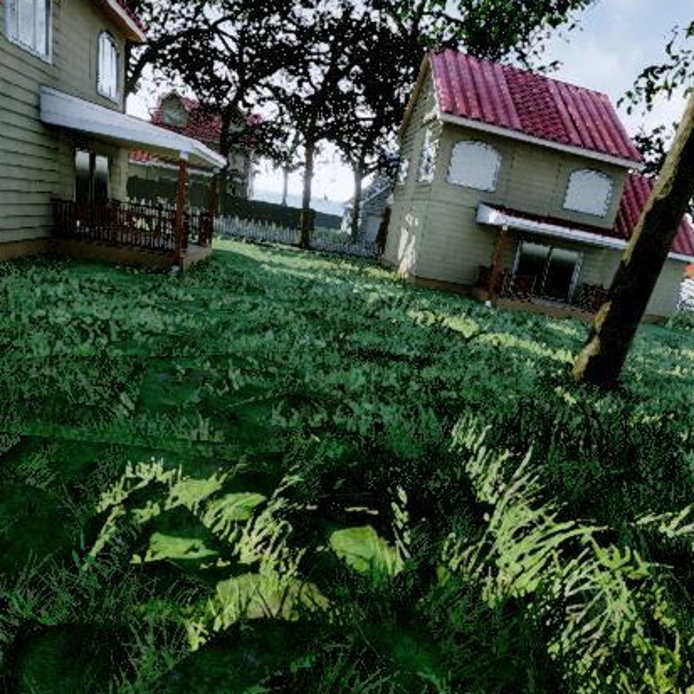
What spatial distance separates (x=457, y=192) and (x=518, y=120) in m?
3.49

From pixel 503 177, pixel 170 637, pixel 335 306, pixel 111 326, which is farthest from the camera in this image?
pixel 503 177

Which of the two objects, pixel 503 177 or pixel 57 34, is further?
pixel 503 177

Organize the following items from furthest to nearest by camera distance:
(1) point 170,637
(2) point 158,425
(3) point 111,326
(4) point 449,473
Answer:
1. (3) point 111,326
2. (2) point 158,425
3. (4) point 449,473
4. (1) point 170,637

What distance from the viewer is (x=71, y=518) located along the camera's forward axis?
3627 mm

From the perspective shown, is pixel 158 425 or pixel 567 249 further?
pixel 567 249

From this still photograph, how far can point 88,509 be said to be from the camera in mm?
3738

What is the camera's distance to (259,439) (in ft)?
17.0

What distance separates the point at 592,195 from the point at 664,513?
20.1 metres

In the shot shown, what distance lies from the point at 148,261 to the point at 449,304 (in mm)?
8605

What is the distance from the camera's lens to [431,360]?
9036 mm

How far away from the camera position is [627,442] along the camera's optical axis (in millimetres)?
5930

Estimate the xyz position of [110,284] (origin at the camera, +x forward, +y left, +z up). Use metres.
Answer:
(11.16, 4.44, 1.15)

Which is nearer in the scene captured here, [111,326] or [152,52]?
[111,326]

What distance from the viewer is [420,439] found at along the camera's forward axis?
5566 mm

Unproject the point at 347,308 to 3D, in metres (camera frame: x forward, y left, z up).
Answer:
(12.88, -0.08, 0.89)

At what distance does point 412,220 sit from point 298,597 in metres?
21.7

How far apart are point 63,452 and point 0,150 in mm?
9477

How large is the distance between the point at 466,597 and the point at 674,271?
84.9 ft

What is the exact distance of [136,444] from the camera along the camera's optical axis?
15.5ft

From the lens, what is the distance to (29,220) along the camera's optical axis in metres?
13.0

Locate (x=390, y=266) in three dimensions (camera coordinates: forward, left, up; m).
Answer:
(26.75, -2.32, 3.93)

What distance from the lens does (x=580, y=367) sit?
926 cm
